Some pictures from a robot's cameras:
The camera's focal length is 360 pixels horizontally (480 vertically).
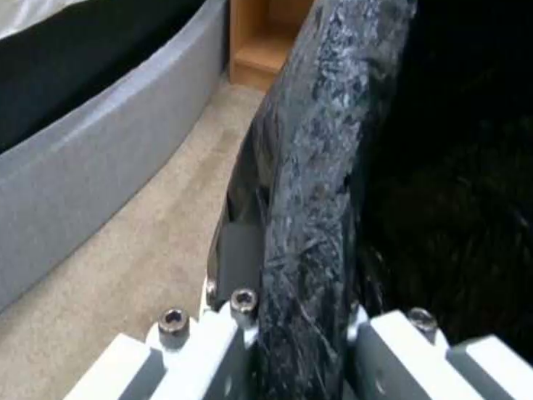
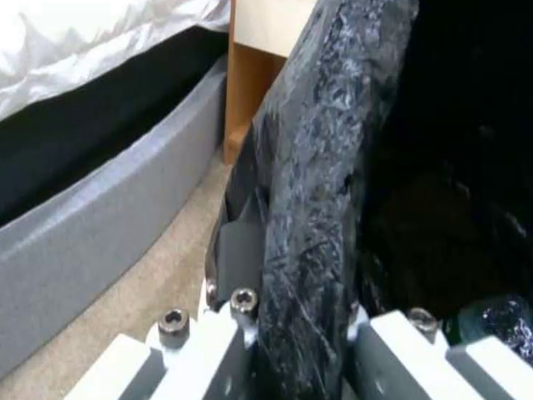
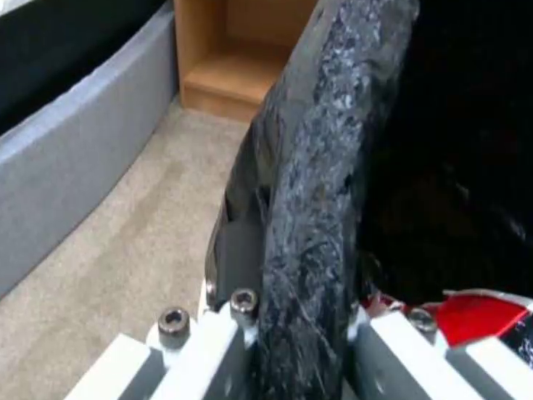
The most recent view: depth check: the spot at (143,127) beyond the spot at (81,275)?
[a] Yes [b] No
a
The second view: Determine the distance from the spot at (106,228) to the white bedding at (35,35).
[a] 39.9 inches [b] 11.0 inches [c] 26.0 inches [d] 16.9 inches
b
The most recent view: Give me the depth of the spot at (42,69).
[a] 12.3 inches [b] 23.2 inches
b
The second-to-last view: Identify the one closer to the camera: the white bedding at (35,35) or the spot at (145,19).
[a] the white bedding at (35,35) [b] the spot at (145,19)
a
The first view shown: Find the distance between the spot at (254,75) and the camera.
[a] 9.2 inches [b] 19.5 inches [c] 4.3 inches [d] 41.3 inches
d
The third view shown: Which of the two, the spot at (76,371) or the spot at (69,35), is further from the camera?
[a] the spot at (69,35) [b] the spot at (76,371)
a
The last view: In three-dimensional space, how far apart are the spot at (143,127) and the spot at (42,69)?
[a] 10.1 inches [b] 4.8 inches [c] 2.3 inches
a
